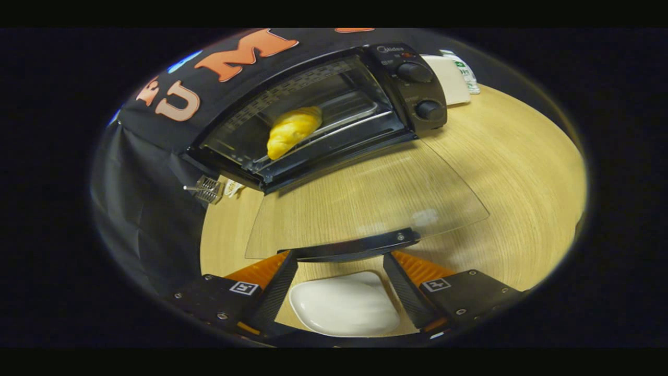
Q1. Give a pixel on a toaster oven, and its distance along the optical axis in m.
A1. [318, 112], 0.245 metres

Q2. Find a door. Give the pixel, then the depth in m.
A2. [365, 203], 0.234 metres

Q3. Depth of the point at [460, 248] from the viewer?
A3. 0.140 metres

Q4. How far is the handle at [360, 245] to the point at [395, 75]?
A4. 0.199 metres

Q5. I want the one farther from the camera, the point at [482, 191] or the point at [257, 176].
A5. the point at [257, 176]

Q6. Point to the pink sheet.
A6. This image doesn't seem to have a pink sheet in it.

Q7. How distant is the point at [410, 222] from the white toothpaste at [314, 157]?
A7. I can't see the white toothpaste here.

